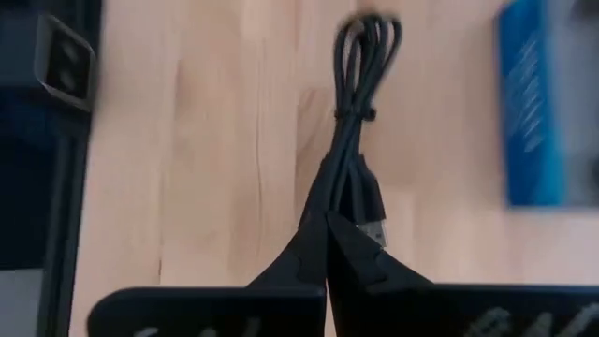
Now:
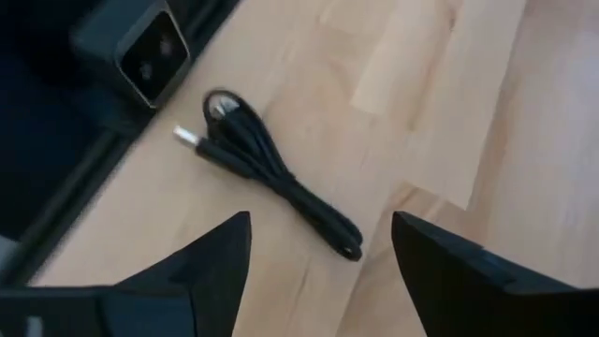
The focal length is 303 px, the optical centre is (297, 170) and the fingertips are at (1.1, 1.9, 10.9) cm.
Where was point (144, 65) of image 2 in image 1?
[63, 74]
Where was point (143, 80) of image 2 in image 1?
[69, 86]
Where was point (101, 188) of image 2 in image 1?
[85, 181]
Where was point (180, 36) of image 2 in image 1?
[76, 38]
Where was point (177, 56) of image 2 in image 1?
[82, 55]
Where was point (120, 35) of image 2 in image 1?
[31, 59]
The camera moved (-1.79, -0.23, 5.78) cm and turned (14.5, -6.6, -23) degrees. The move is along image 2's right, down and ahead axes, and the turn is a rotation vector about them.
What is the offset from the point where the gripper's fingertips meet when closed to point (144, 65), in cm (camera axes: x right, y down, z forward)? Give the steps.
Same point in image 1: (63, 74)
Lens distortion: small
Without the rotation = (63, 74) rotated by (-14.5, 6.6, 23) degrees = (161, 91)
Shift in y = 91 − 65 = 26 px
Pixels from centre = 91 − 170 = -79 px
Depth = (focal length × move down − pixels from centre × move ahead) ÷ shift = (303 × (-0.23) − (-79) × 5.78) ÷ 26 = (-69.69 − (-456.62)) ÷ 26 = 386.93 ÷ 26 = 14.9 cm
Right of the camera = (x − centre x) × depth ÷ focal length = (144 − 297) × 14.9 ÷ 303 = -7.5 cm
Down from the camera = (y − centre y) × depth ÷ focal length = (65 − 170) × 14.9 ÷ 303 = -5.2 cm
From the fingertips = (right, down, depth) − fingertips = (-7.5, -5.2, 14.9) − (1.1, 1.9, 10.9) = (-8.6, -7.1, 4.0) cm
Between the fingers? no
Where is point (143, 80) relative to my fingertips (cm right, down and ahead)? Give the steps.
Same point in image 1: (69, 86)
Lens distortion: small
Without the rotation = (69, 86) rotated by (-14.5, 6.6, 23) degrees = (160, 101)
Shift in y = 101 − 80 = 21 px
Pixels from centre = 101 − 170 = -69 px
Depth = (focal length × move down − pixels from centre × move ahead) ÷ shift = (303 × (-0.23) − (-69) × 5.78) ÷ 21 = (-69.69 − (-398.82)) ÷ 21 = 329.13 ÷ 21 = 15.7 cm
Right of the camera = (x − centre x) × depth ÷ focal length = (143 − 297) × 15.7 ÷ 303 = -8.0 cm
Down from the camera = (y − centre y) × depth ÷ focal length = (80 − 170) × 15.7 ÷ 303 = -4.7 cm
From the fingertips = (right, down, depth) − fingertips = (-8.0, -4.7, 15.7) − (1.1, 1.9, 10.9) = (-9.1, -6.6, 4.8) cm
Between the fingers? no
